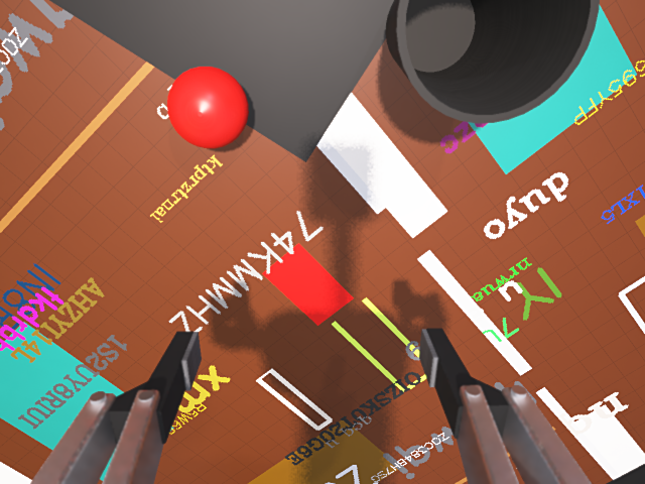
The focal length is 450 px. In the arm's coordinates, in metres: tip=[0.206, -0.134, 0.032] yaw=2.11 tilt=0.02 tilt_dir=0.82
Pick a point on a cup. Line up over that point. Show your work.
Cup: pixel (489, 51)
Where the gripper would land: (309, 239)
Gap right in the image ≈ 0.085 m
Gap up in the image ≈ 0.109 m
Image right, in the arm's axes = (cos(yaw), sin(yaw)) = (cos(2.11), sin(2.11)) = (-0.513, 0.858)
Image up, in the arm's axes = (-sin(yaw), cos(yaw)) = (-0.858, -0.513)
Move = gap right × image right + gap up × image up = 0.085 × (-0.513, 0.858) + 0.109 × (-0.858, -0.513) = (-0.137, 0.017) m
New position = tip + move = (0.206, -0.134) + (-0.137, 0.017) = (0.069, -0.117) m
Distance to move = √((-0.137)² + 0.017²) = 0.138 m
Already lined up (within 0.02 m)? 0.138 ≥ 0.02, so no
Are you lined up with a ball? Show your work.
Ball: pixel (208, 107)
Where the gripper would land: (309, 239)
Gap right in the image ≈ -0.047 m
Gap up in the image ≈ 0.084 m
Image right, in the arm's axes = (cos(yaw), sin(yaw)) = (cos(2.11), sin(2.11)) = (-0.513, 0.858)
Image up, in the arm's axes = (-sin(yaw), cos(yaw)) = (-0.858, -0.513)
Move = gap right × image right + gap up × image up = -0.047 × (-0.513, 0.858) + 0.084 × (-0.858, -0.513) = (-0.048, -0.083) m
New position = tip + move = (0.206, -0.134) + (-0.048, -0.083) = (0.158, -0.217) m
Distance to move = √((-0.048)² + (-0.083)²) = 0.096 m
Lined up (within 0.02 m)? 0.096 ≥ 0.02, so no
